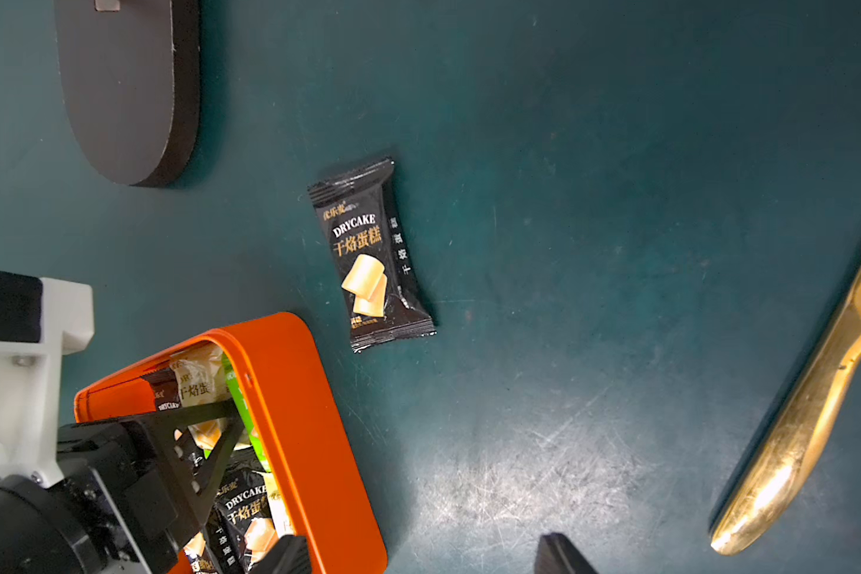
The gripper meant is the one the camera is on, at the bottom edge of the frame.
(1) Project the fingertip-to-golden knife @ <845, 333> vector onto the approach axis: how long is it? Measure in metres.
Solution: 0.070
(2) What move in the plane at right angles to the fingers makes the tool tip face the golden knife @ <845, 333> head-on? Measure in metres. Positive means right and up.
Solution: [0.155, 0.025]
